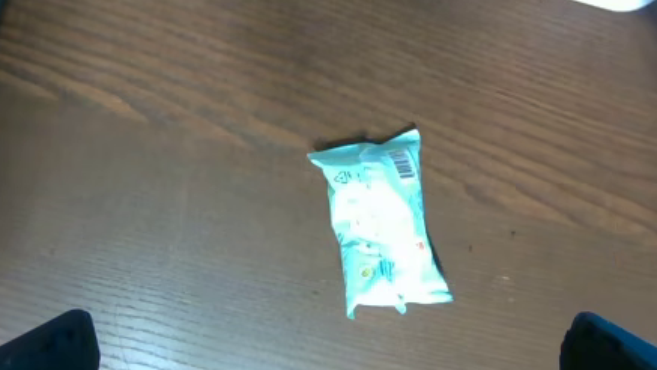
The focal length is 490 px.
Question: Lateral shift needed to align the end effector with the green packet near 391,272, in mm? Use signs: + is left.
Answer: -44

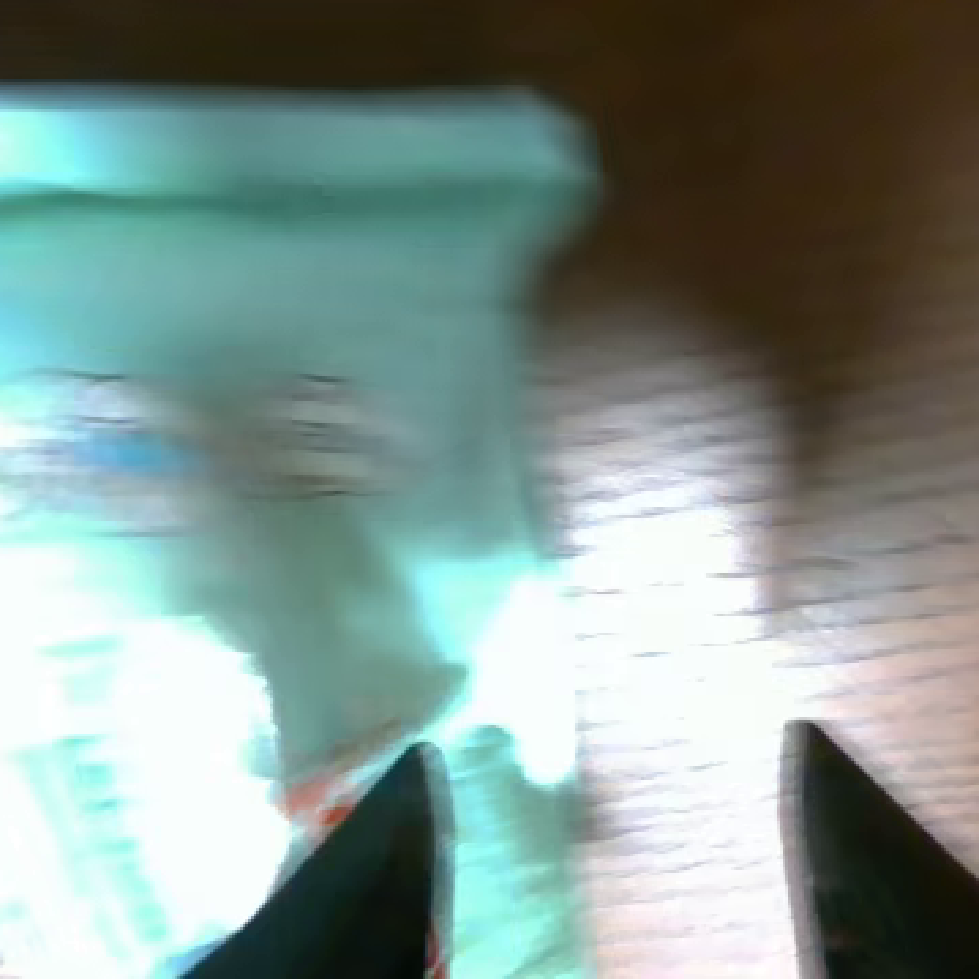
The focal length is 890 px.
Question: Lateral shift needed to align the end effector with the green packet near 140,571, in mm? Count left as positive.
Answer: 54

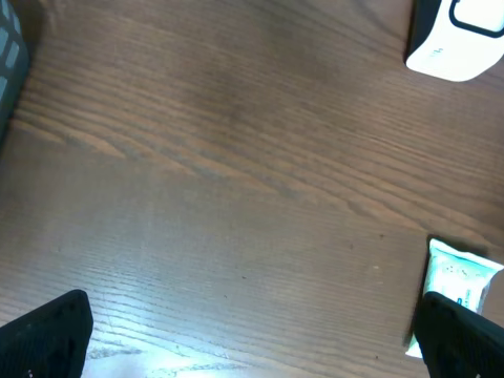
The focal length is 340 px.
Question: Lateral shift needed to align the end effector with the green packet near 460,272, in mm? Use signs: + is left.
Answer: -247

